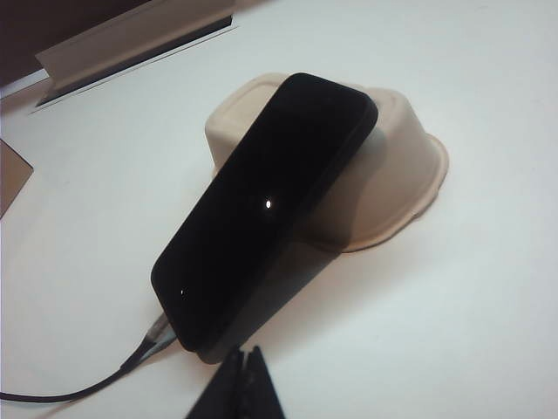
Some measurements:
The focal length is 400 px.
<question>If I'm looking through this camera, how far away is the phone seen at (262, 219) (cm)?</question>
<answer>21.0</answer>
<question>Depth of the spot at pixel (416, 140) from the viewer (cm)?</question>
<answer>23.5</answer>
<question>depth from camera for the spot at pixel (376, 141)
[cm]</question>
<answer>21.6</answer>
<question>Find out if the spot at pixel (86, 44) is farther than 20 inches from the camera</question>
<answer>Yep.</answer>
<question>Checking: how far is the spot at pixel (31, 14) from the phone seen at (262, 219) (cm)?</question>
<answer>71.8</answer>
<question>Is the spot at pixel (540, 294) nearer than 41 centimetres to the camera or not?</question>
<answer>Yep.</answer>
